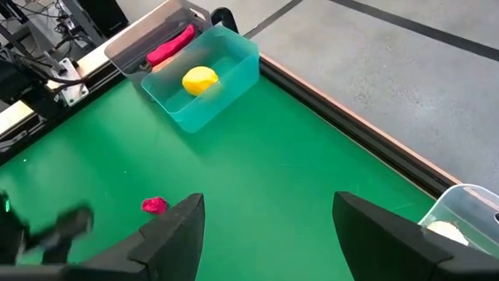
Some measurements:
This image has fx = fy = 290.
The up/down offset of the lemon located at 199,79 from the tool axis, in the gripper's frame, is 7 mm up.
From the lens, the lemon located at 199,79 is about 512 mm away.
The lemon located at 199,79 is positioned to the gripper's left.
